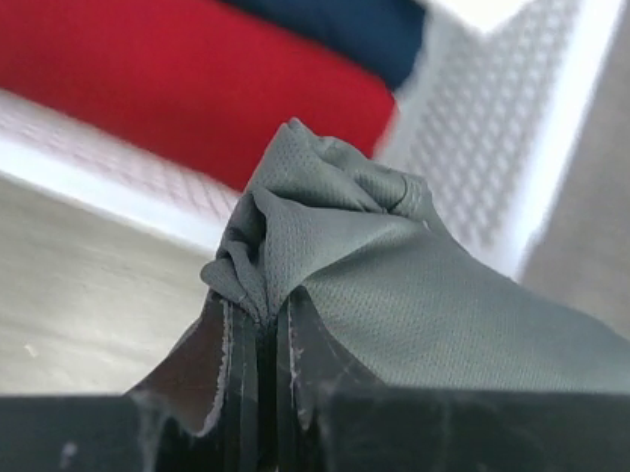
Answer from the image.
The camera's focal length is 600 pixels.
- Please report the distance between the lens and point x=271, y=239.
- around 5.3 inches
- distance point x=464, y=70 and point x=425, y=232
- around 9.1 inches
- How far does the camera sit from point x=464, y=70?
- around 14.6 inches
- Guess how far point x=528, y=67 is from the lens.
- around 12.8 inches
- From this vantage point, how far off is point x=11, y=2?
- around 9.7 inches
- what's the real distance point x=103, y=121 to point x=147, y=126
- around 0.8 inches
- Can you tell if point x=147, y=126 is more than 20 inches away from the camera? Answer yes or no.
- no
